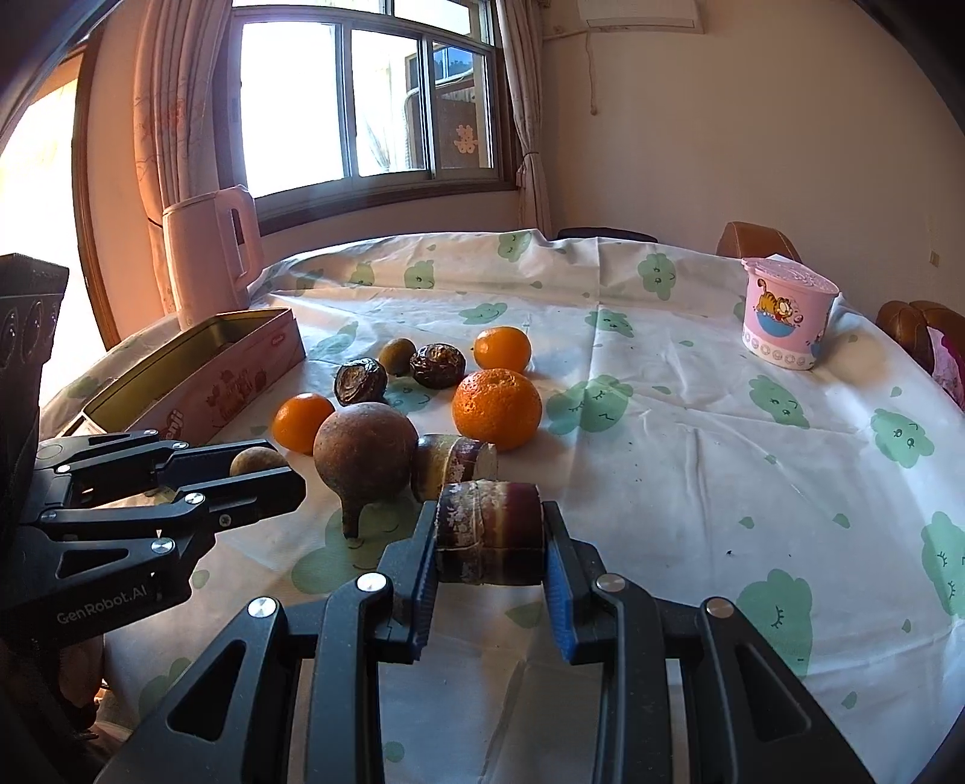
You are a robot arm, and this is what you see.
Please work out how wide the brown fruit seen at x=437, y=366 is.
approx. 4 cm
